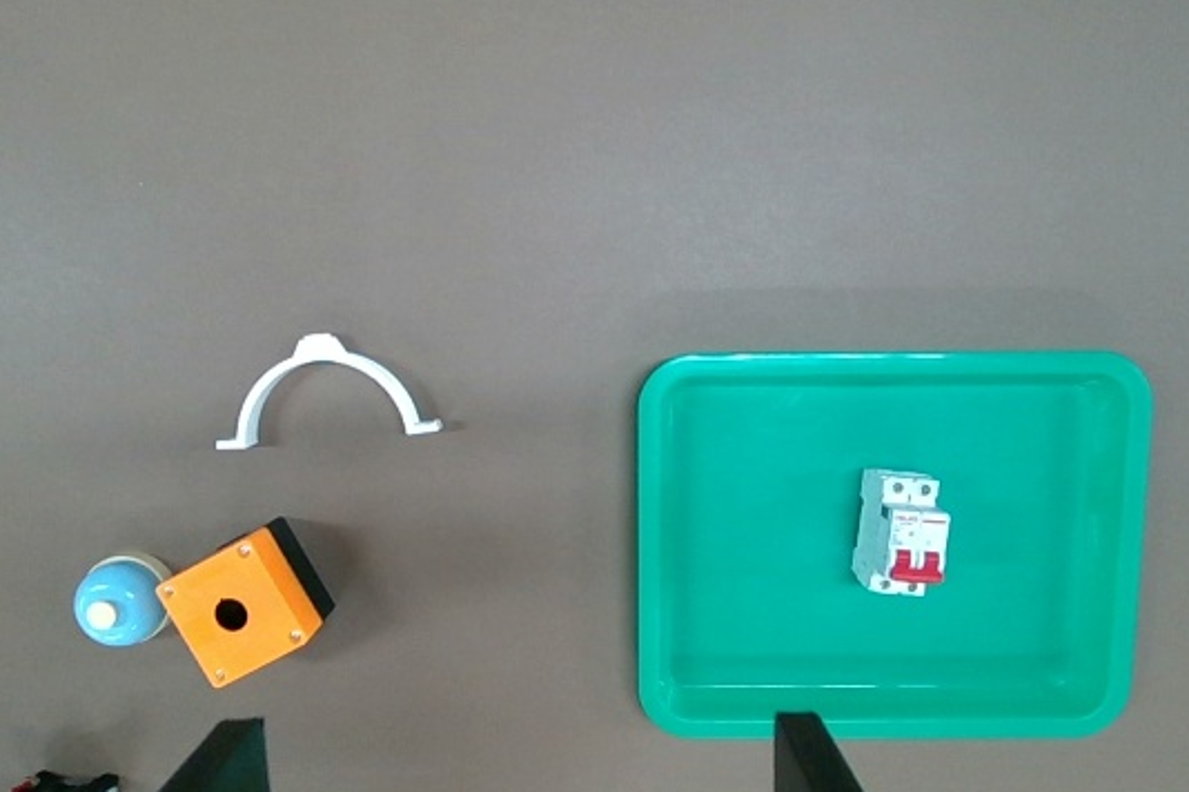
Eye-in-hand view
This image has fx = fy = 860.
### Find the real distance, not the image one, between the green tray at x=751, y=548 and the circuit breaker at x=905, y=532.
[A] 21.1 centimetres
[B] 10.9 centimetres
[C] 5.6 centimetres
B

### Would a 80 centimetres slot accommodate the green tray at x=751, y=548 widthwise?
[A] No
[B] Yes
B

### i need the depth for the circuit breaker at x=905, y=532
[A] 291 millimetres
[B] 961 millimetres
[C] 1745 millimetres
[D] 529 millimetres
D

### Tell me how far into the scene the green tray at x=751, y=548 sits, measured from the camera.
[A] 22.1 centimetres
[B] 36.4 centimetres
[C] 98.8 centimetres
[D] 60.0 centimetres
D

